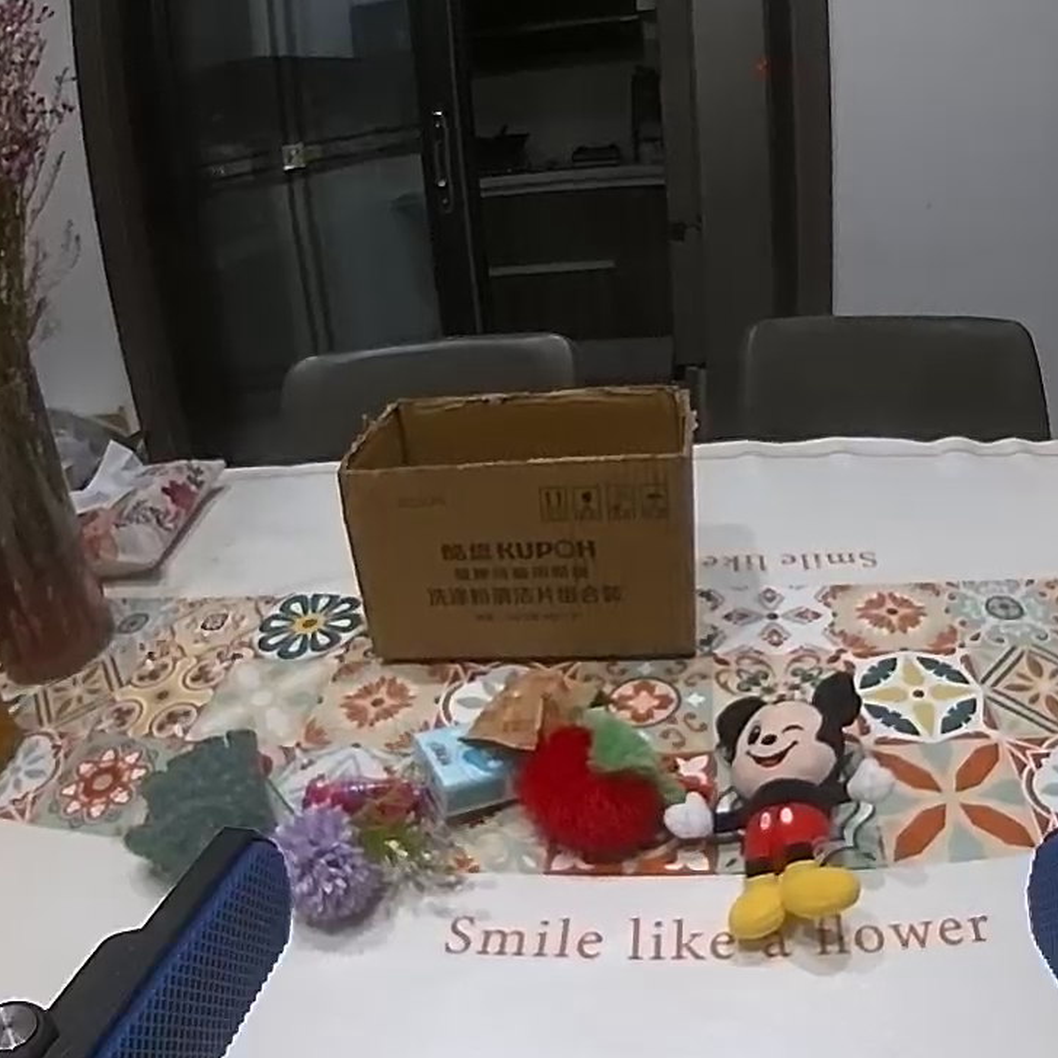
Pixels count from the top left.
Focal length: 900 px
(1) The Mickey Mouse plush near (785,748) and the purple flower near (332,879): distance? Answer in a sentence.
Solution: The 3D distance between the Mickey Mouse plush near (785,748) and the purple flower near (332,879) comes to 24.2 cm.
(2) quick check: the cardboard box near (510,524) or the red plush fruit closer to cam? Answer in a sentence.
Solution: For the cardboard box near (510,524) versus the red plush fruit, closer to the camera is the red plush fruit.
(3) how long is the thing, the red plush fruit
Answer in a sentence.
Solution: The object referred to as the red plush fruit is roughly 7.8 cm long.
